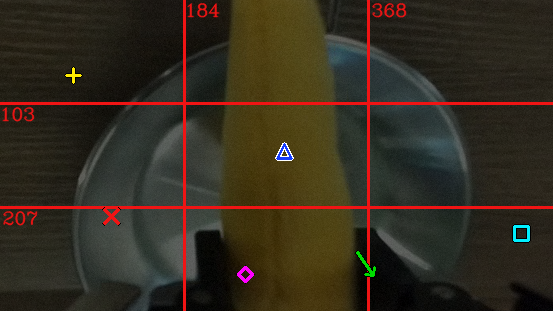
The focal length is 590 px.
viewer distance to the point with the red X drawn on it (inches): 7.8
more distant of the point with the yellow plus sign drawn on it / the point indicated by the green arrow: point with the yellow plus sign drawn on it
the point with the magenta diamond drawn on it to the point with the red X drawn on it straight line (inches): 2.8
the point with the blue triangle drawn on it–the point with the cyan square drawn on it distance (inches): 5.9
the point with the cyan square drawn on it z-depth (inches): 10.1
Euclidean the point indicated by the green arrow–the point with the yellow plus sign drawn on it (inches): 4.6
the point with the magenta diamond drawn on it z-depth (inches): 5.8
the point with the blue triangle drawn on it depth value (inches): 5.8
